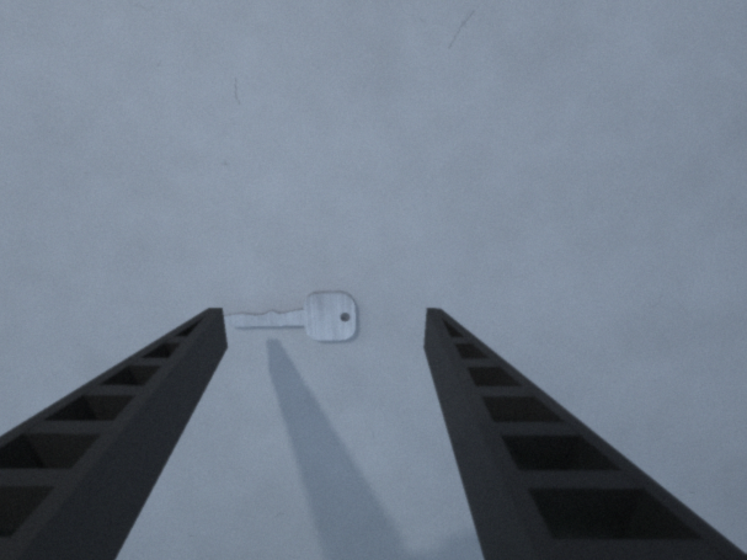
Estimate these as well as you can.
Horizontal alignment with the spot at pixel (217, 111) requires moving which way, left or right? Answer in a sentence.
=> From the hand's current position, the spot at pixel (217, 111) is to the left.
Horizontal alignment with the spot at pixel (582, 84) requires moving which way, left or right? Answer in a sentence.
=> Relative to the gripper, the spot at pixel (582, 84) is on the right.
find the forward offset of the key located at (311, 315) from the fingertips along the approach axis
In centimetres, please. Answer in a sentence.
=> Ignoring sideways offset, the key located at (311, 315) is ahead of the fingertips along the tool axis by 2.1 cm.
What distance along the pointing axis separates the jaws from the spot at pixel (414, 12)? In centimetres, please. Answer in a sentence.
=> To be level with the spot at pixel (414, 12), the gripper must still advance 2.6 cm.
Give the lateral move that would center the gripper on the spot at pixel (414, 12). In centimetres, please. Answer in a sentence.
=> I need to move sideways to line up with the spot at pixel (414, 12), and the move is 2.8 cm to the right.
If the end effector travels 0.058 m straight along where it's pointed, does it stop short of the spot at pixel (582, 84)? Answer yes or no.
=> no
